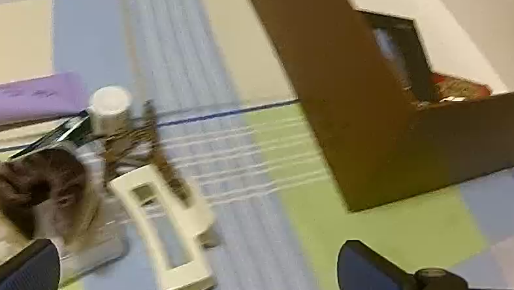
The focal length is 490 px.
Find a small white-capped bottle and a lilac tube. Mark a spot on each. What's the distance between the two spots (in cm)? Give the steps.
Small white-capped bottle: pixel (110, 111), depth ≈ 32.0 cm
Lilac tube: pixel (14, 108), depth ≈ 34.1 cm
Offset across the image ≈ 7.7 cm
Depth offset = 34.1 − 32.0 = 2.1 cm
Total distance = √(offset across the image² + depth offset²) = √(7.7² + 2.1²) = 8.0 cm
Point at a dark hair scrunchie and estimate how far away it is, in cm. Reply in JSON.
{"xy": [40, 190], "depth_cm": 25.7}
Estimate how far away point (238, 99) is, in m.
0.393
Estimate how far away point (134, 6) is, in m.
0.450
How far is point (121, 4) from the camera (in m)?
0.451
